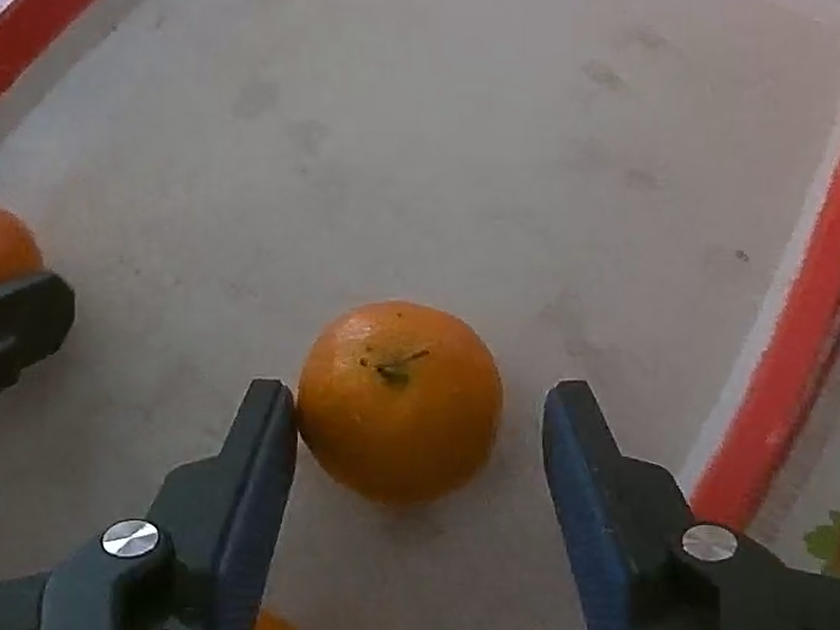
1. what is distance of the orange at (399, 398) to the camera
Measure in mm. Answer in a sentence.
Along the camera's viewing axis, the orange at (399, 398) is 115 mm out.
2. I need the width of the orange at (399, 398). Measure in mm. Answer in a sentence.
The true width of the orange at (399, 398) is 34 mm.
